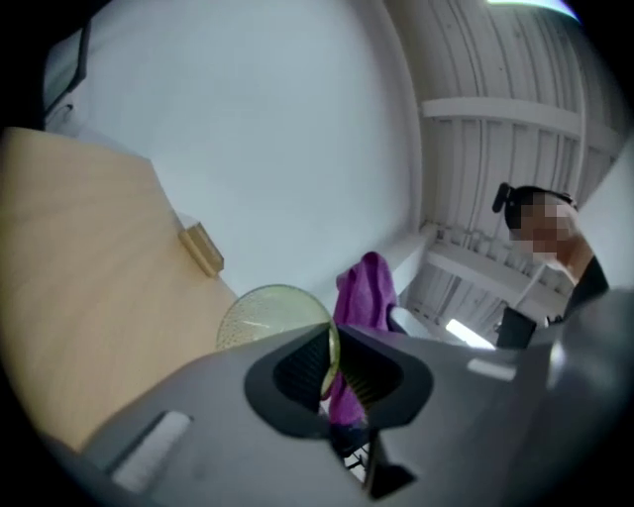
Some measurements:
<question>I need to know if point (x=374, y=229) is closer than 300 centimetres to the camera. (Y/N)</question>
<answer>Y</answer>
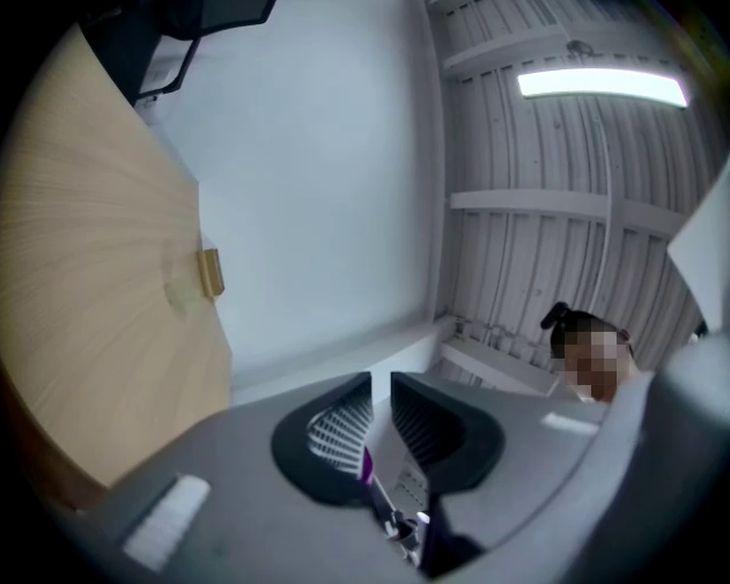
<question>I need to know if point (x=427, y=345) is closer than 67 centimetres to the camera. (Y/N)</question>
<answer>N</answer>
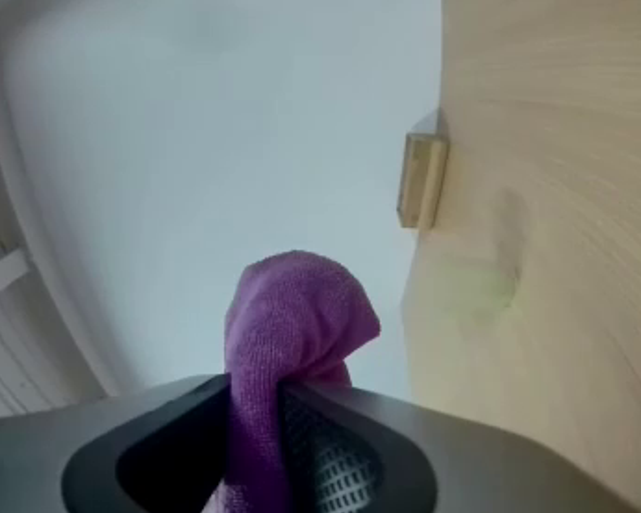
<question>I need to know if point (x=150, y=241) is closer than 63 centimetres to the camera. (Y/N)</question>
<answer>N</answer>
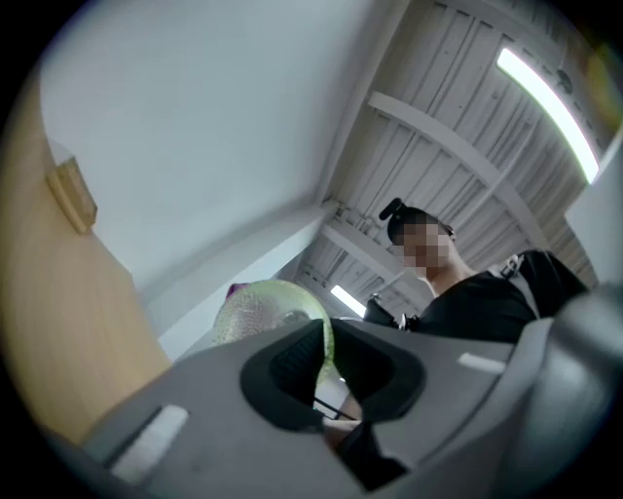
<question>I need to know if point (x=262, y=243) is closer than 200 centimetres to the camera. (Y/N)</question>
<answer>Y</answer>
